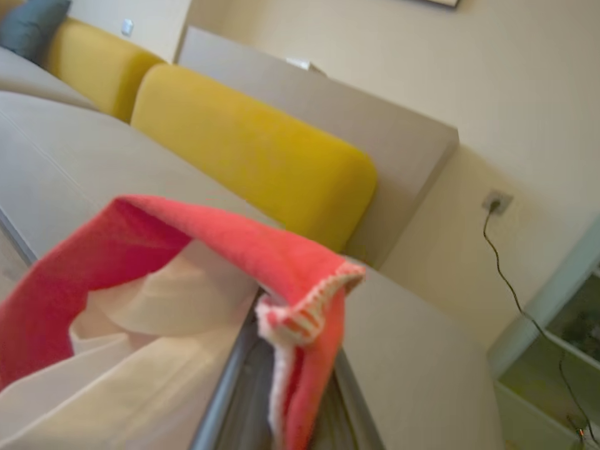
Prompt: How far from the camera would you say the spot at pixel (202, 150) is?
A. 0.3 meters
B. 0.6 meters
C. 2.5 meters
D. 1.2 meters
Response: D. 1.2 meters

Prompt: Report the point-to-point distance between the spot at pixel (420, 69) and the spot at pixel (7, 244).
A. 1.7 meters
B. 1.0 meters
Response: A. 1.7 meters

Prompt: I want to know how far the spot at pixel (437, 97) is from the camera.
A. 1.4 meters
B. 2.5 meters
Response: A. 1.4 meters

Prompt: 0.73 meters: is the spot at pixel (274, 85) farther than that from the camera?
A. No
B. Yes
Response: B. Yes

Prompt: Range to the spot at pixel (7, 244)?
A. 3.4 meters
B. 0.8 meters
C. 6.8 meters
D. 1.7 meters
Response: B. 0.8 meters

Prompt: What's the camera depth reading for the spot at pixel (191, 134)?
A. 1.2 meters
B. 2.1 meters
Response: A. 1.2 meters

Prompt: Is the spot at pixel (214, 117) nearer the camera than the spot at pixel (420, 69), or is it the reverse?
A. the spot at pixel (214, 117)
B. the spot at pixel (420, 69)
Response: A. the spot at pixel (214, 117)

